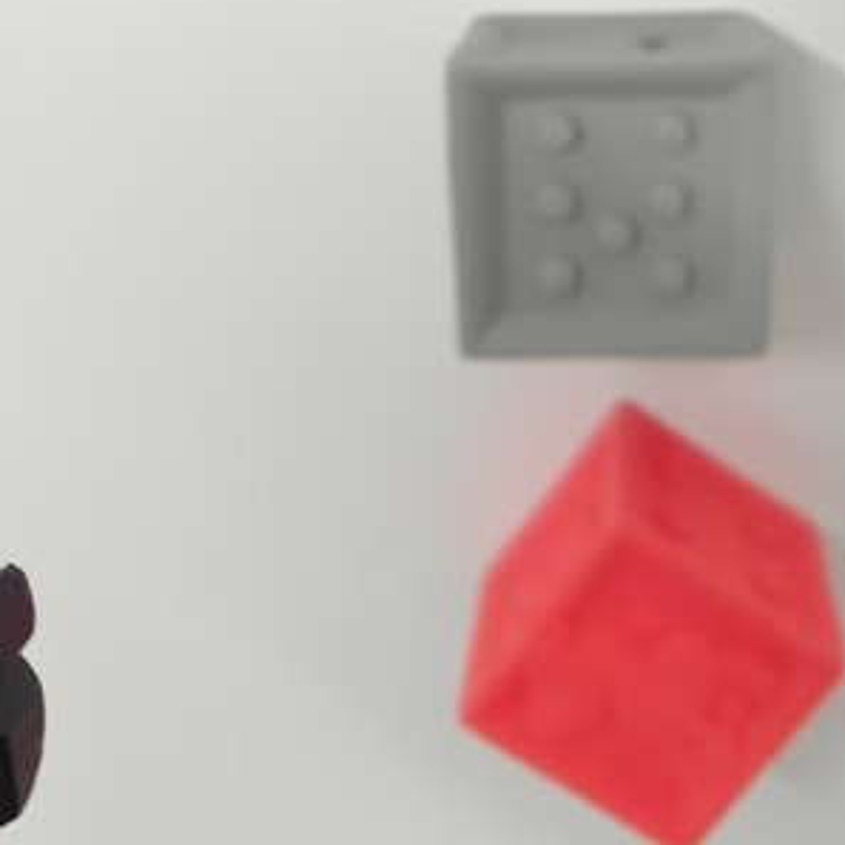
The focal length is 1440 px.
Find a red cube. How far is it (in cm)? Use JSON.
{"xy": [655, 650], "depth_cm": 27.0}
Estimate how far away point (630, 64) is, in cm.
24.0
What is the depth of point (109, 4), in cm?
28.6
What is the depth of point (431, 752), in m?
0.336
